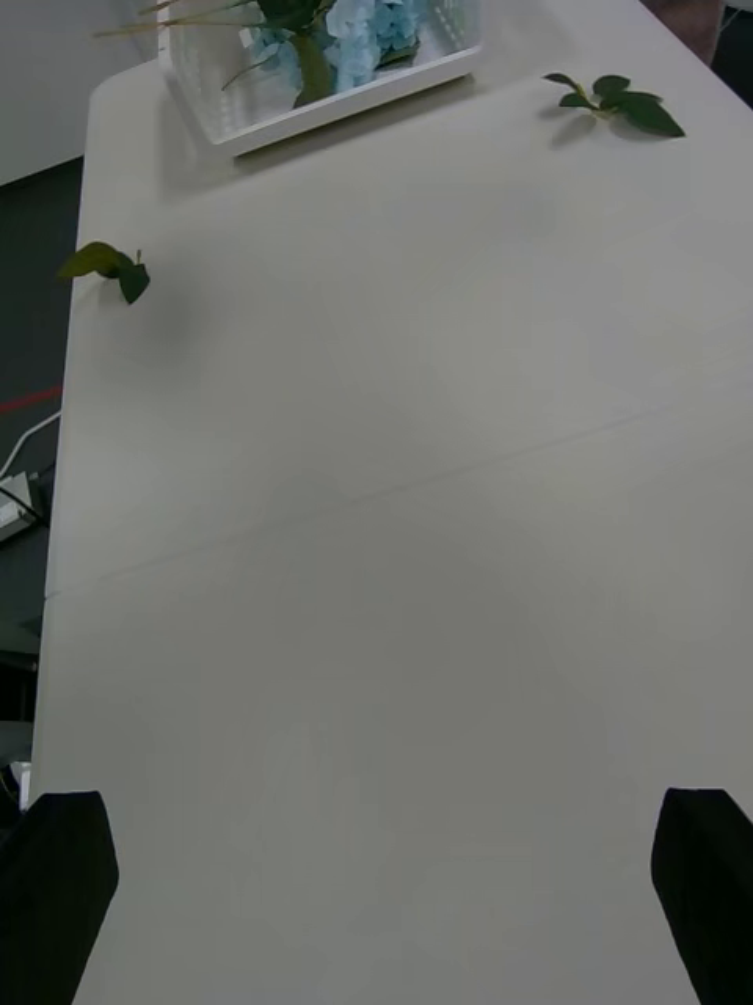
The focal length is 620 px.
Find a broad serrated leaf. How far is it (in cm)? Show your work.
Position in the image: (132, 280)
Endpoints: (121, 288), (148, 275)
Span in the image = sqrt((148 - 121)^2 + (288 - 275)^2) = 30 px
Actual span: about 3.3 cm
Distance = focal length * actual span / span in the image = 620 * 3.3 / 30 = 68.2 cm
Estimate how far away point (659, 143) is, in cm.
59.5
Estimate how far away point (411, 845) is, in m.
0.356
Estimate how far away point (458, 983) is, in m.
0.319
